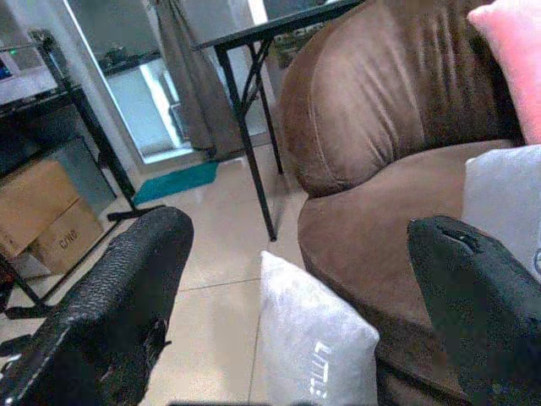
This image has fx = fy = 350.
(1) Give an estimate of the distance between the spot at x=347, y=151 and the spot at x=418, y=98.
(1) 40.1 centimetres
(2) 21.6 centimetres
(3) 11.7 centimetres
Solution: (2)
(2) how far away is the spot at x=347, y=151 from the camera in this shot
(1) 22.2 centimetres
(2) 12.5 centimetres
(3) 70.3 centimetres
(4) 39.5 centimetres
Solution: (3)
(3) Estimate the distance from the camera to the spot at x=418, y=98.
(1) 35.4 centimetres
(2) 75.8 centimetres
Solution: (2)
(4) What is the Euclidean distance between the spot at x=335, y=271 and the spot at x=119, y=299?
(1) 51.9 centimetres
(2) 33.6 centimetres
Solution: (1)
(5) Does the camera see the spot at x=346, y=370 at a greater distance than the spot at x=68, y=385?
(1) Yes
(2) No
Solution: (1)
